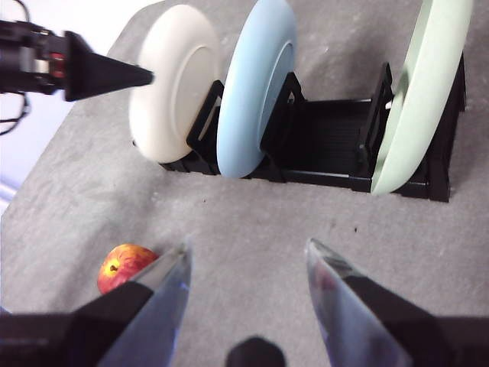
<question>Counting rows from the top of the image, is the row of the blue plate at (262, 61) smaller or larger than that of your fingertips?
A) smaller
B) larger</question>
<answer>A</answer>
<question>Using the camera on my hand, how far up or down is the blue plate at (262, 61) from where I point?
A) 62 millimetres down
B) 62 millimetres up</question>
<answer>B</answer>
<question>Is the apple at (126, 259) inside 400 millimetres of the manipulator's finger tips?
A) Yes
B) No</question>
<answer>A</answer>
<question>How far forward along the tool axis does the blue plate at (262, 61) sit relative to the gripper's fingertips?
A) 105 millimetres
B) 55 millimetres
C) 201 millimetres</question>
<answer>C</answer>
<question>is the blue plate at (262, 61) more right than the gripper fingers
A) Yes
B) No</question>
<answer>A</answer>
